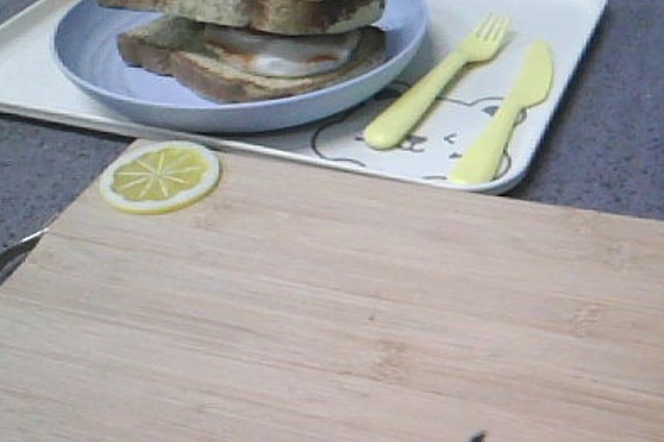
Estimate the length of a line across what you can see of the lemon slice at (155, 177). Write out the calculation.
Physical size ≈ 5.9 cm
Edge pixels: (100, 187), (220, 167)
Apparent size = √((220 - 100)² + (187 - 167)²) = 122 px
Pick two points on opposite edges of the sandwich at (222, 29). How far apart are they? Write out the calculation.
Physical size ≈ 15.3 cm
Edge pixels: (131, 29), (378, 29)
Apparent size = 378 - 131 = 247 px
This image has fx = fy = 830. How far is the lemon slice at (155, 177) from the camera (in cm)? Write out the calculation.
Distance from the camera = focal length × physical size / apparent size = 830 × 5.9 / 122 = 40.1 cm
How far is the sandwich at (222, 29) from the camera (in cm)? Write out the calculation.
Distance from the camera = focal length × physical size / apparent size = 830 × 15.3 / 247 = 51.4 cm
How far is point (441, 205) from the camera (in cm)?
40.8
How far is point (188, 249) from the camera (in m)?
0.39
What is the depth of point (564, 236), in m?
0.39
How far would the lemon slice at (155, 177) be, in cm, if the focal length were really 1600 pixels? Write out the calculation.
Distance from the camera = focal length × physical size / apparent size = 1600 × 5.9 / 122 = 77.4 cm
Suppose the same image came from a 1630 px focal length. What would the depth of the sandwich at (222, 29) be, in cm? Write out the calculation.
Distance from the camera = focal length × physical size / apparent size = 1630 × 15.3 / 247 = 101.0 cm
